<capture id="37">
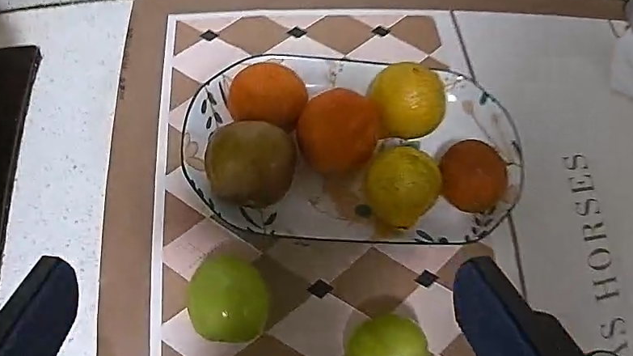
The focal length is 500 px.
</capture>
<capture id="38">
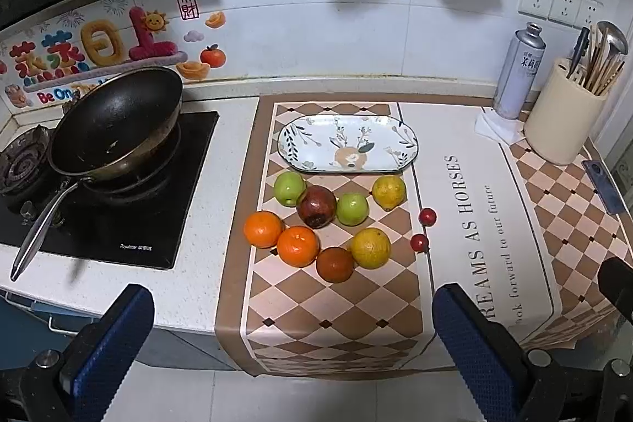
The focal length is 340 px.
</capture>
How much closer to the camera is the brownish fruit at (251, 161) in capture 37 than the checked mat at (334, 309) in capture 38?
14.5 centimetres

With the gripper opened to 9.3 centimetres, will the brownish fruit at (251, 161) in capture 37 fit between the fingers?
yes

